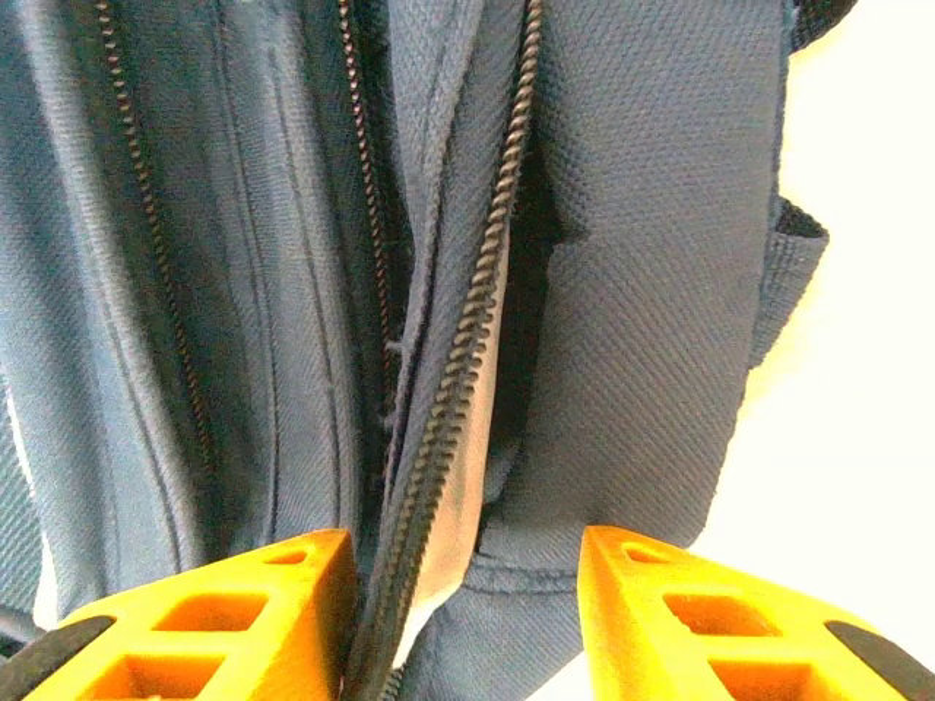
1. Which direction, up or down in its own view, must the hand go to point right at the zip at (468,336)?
Up
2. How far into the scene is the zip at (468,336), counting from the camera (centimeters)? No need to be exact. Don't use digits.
Eight centimetres
